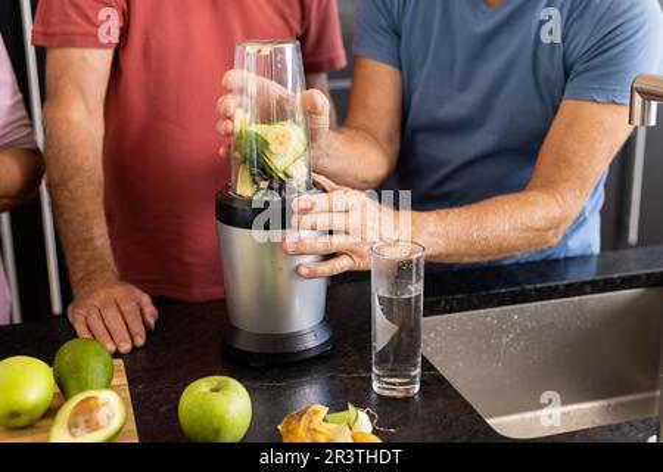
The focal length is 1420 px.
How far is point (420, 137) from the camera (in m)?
2.082
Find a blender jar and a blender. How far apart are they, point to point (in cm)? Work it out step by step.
Blender jar: at (270, 121), depth: about 163.4 cm
Blender: at (267, 213), depth: about 156.6 cm
Difference in the image plane: about 10.6 cm
Depth difference = 163.4 - 156.6 = 6.8 cm
Total distance = sqrt(difference in the image plane^2 + depth difference^2) = sqrt(10.6^2 + 6.8^2) = 12.6 cm
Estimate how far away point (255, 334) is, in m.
1.624
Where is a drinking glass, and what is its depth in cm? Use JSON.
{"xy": [397, 317], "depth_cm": 155.6}
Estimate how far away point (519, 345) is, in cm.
191.2
